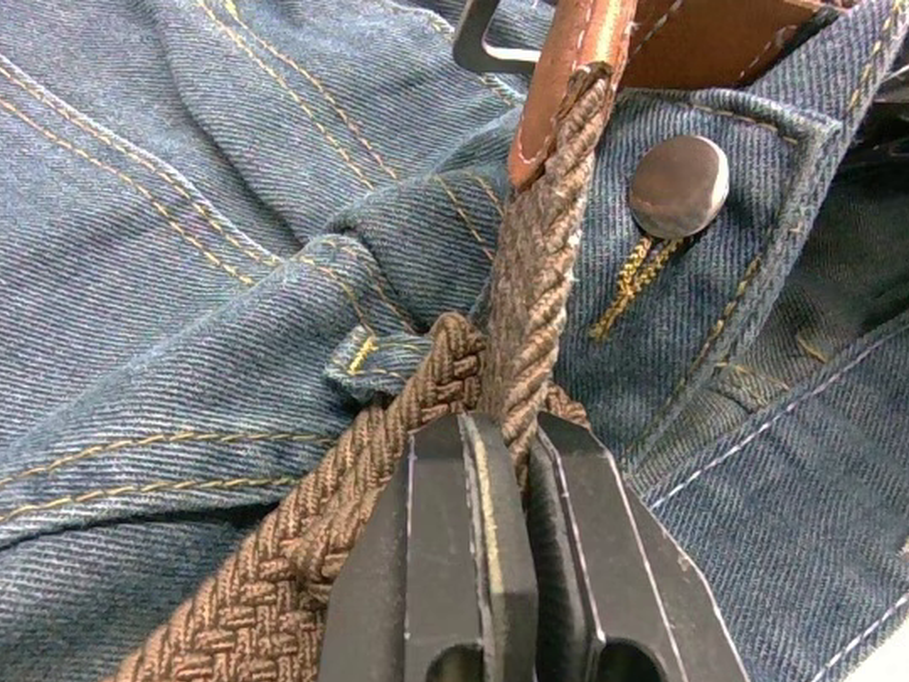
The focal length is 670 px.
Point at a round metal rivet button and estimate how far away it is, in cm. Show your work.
Position in the image: (679, 192)
Opposite edges: (679, 137), (679, 238)
Span in the image = 238 - 137 = 101 px
Real span ≈ 1.5 cm
Depth = focal length * real span / span in the image = 670 * 1.5 / 101 = 10.0 cm
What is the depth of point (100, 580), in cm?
9.0
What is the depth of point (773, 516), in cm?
10.9
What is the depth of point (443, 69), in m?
0.16
